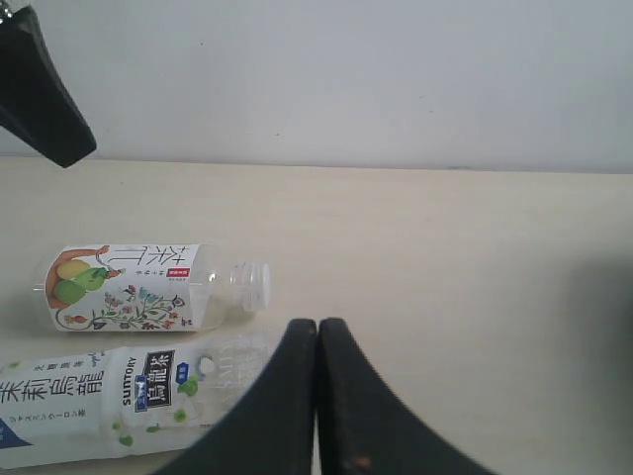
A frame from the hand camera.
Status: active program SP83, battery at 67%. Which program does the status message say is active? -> The active program is SP83.
Quick one: depth of the pale desk at column 475, row 257? Tell me briefly. -> Roughly 19.4 inches from the viewpoint.
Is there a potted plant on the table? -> No, there isn't.
What's the depth to the pear-label bottle at column 149, row 287? Tell me briefly. -> Close to 14.6 inches.
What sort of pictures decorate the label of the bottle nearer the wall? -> Colourful fruit
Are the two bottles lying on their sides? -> Yes, both are.
